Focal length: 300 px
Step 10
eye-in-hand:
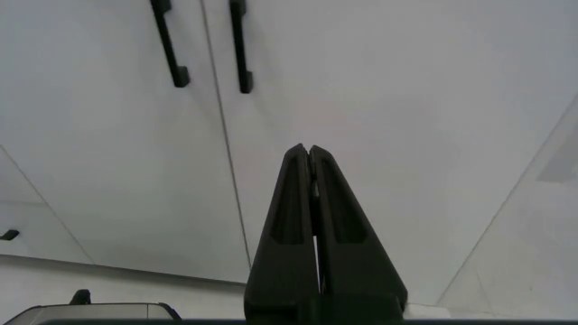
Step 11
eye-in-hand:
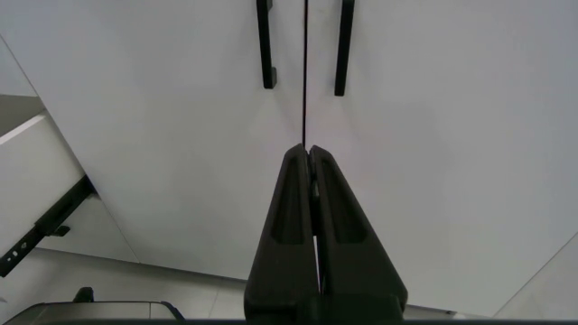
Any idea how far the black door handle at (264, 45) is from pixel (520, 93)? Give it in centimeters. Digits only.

25.4

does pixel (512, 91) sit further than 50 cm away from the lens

no

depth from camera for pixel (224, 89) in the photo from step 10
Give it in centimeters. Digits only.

32.3

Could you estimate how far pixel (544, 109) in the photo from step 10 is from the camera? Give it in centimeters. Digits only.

28.8

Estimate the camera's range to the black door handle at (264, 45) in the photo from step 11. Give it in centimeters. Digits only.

27.5

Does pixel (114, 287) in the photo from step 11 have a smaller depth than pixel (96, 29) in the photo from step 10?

no

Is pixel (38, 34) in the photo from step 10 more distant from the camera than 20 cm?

yes

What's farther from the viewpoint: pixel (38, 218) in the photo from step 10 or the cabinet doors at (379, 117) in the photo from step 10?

pixel (38, 218) in the photo from step 10

